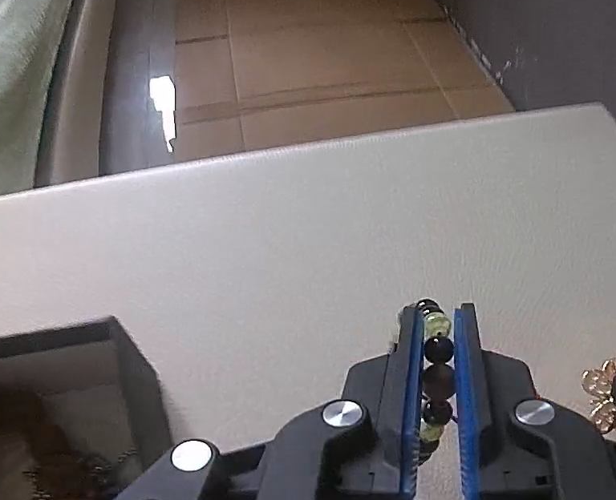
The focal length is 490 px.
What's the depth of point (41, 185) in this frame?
approximately 46.7 centimetres
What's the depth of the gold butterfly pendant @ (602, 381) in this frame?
approximately 17.0 centimetres
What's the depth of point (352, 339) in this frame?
approximately 21.8 centimetres
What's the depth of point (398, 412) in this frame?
approximately 8.3 centimetres
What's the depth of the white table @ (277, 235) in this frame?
approximately 24.6 centimetres
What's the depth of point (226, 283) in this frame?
approximately 23.1 centimetres
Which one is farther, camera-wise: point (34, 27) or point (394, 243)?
point (34, 27)
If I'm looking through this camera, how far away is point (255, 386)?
approximately 20.5 centimetres
